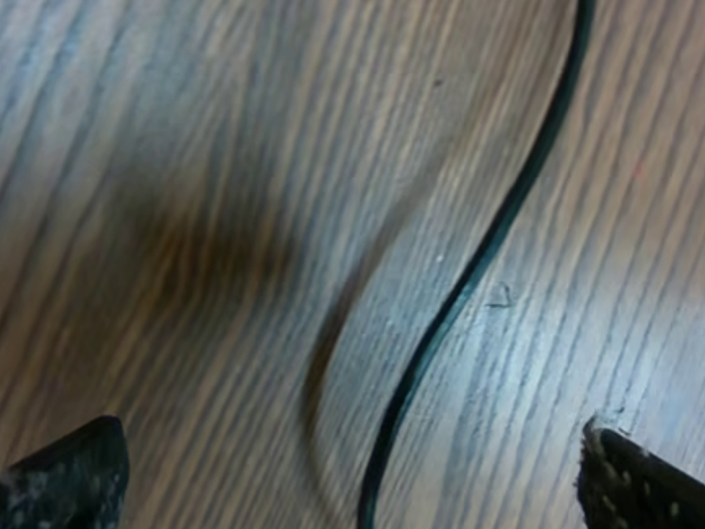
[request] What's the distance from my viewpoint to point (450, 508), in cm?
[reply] 17.3 cm
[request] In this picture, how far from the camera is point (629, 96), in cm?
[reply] 16.1 cm
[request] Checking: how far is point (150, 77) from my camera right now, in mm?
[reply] 121 mm
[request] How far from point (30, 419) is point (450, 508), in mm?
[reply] 126 mm
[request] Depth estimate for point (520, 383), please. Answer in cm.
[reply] 17.1 cm
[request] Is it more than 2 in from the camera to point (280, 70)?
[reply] yes
